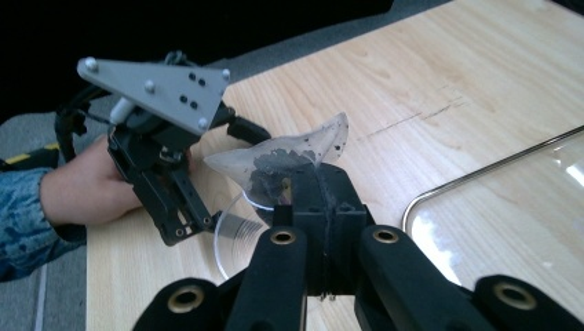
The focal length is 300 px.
* **d_depth(the spot at (536, 90), the spot at (178, 197)):** 82 millimeters
* **distance the spot at (178, 197) to the spot at (171, 149):** 37 millimeters
* **farther target (the spot at (499, 98), the spot at (463, 40)):** the spot at (463, 40)
* **farther one between the spot at (171, 149) and the spot at (322, 94):** the spot at (322, 94)
* **the spot at (503, 235) camera depth:** 230 millimeters
